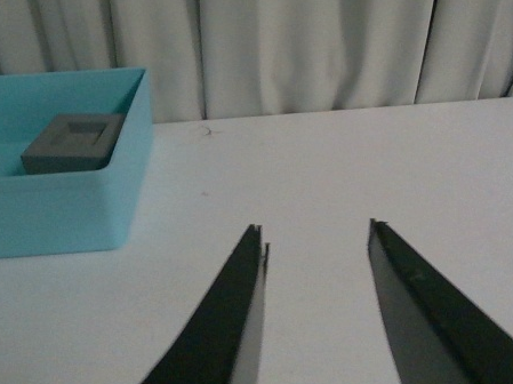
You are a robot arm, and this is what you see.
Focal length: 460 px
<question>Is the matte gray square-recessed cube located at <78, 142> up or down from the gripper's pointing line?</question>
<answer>down</answer>
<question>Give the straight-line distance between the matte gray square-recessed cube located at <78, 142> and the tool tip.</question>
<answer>around 441 mm</answer>
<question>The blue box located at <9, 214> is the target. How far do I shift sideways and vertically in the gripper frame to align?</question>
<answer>left 243 mm and down 209 mm</answer>
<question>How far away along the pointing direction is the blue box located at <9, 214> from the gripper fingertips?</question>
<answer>around 250 mm</answer>
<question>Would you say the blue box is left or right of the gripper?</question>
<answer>left</answer>
